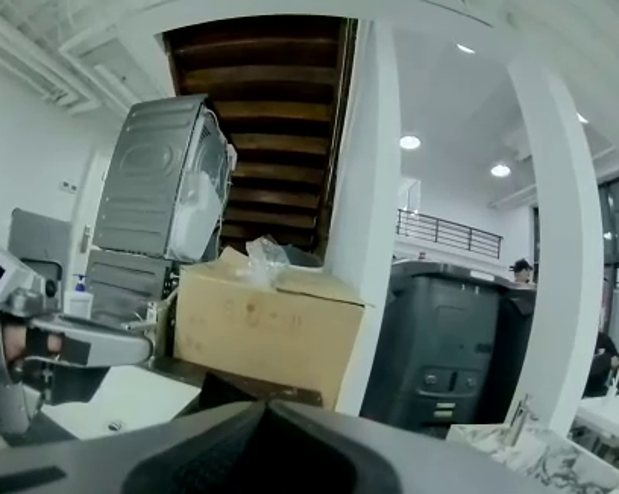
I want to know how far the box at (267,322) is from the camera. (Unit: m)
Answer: about 0.553 metres
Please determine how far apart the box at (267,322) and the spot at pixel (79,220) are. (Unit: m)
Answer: about 2.731 metres
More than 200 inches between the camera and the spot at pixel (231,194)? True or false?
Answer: false
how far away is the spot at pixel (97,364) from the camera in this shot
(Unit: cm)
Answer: about 12.5 centimetres
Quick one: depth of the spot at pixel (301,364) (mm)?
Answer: about 555 millimetres
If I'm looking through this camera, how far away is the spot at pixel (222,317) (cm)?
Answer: about 55.8 centimetres
